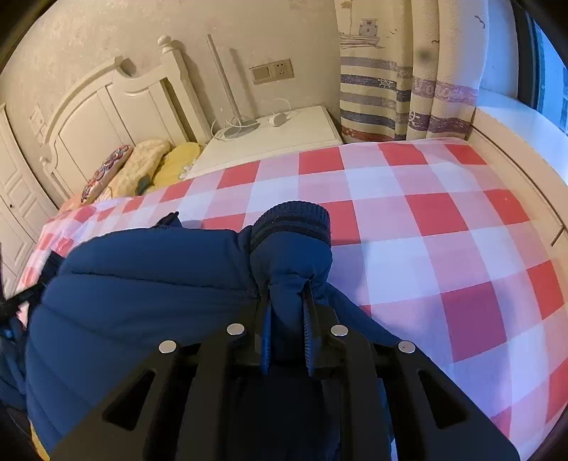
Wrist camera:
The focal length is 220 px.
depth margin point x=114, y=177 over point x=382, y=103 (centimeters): 19.7
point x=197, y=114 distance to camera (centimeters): 78.6
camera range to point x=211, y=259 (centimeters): 15.3
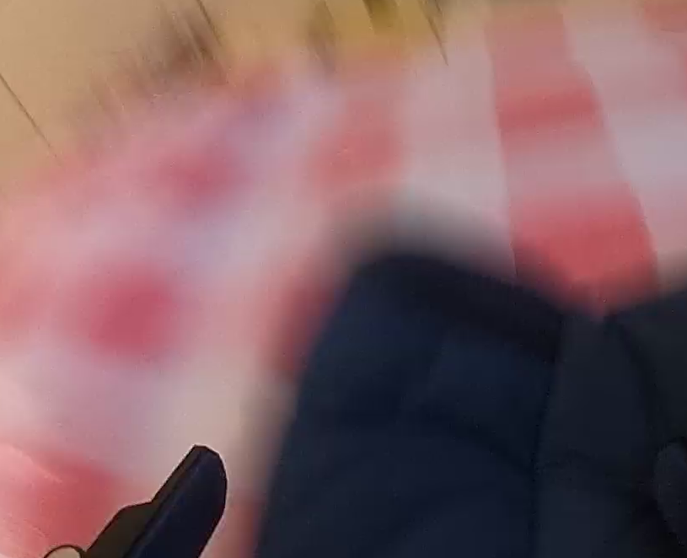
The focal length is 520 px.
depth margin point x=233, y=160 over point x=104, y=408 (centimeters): 10.8
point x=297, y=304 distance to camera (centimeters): 22.1
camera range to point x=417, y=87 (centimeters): 30.4
